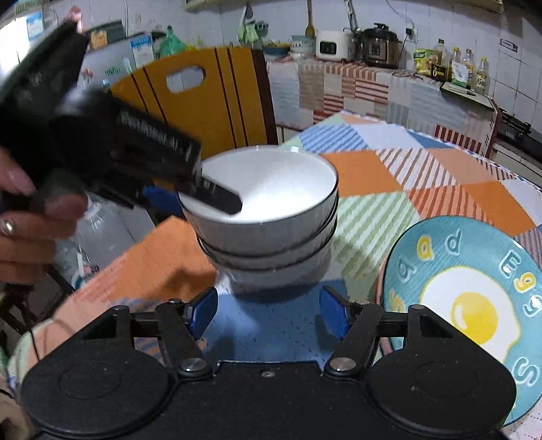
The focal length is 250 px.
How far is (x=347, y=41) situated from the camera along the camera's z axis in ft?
3.555

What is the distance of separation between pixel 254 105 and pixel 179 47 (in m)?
1.841

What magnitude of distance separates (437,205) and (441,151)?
19.5cm

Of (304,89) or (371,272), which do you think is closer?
(371,272)

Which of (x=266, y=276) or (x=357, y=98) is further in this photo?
(x=357, y=98)

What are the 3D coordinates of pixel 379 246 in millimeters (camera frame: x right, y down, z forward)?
(121, 11, 251)

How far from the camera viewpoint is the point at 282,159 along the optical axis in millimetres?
212

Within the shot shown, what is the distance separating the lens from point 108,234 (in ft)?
3.424

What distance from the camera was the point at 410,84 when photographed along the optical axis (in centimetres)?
87.2

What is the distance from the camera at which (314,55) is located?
1298 millimetres

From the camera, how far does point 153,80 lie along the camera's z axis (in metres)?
0.398

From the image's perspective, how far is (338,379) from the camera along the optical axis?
0.175 feet

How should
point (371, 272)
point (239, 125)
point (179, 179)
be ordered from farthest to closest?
point (239, 125) → point (371, 272) → point (179, 179)

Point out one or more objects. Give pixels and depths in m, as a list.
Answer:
- blue fried-egg plate (467, 297): 0.165 m

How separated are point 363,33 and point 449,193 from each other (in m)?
1.350

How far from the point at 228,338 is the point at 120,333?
145mm

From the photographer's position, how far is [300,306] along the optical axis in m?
0.216

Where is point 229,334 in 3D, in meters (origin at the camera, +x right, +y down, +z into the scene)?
(-0.031, 0.083, 0.202)
